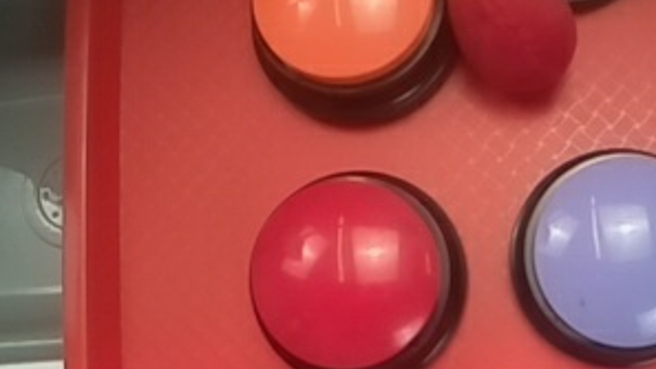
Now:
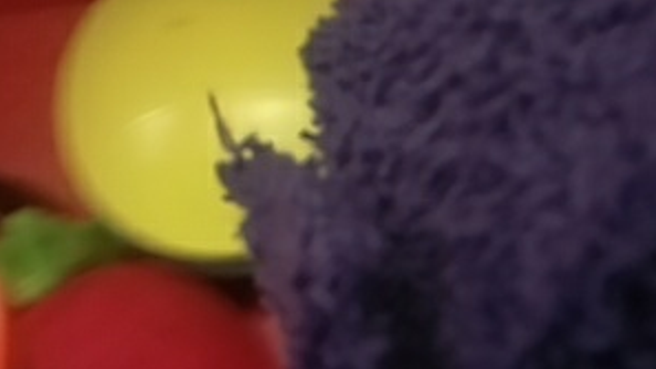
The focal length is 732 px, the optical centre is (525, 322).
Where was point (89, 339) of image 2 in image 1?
out of view
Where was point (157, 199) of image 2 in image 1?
out of view
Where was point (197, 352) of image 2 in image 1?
out of view
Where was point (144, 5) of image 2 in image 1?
out of view
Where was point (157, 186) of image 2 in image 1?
out of view
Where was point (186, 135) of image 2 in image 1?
out of view
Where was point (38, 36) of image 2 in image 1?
out of view
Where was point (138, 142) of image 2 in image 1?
out of view
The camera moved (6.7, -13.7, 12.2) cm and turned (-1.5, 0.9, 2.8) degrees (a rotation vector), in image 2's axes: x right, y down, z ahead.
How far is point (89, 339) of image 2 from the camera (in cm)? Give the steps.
Same point in image 1: out of view, so can't triangulate
Depth by eye ≈ 14.0 cm
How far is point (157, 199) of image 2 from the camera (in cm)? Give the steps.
Same point in image 1: out of view, so can't triangulate
Depth by eye ≈ 14.8 cm
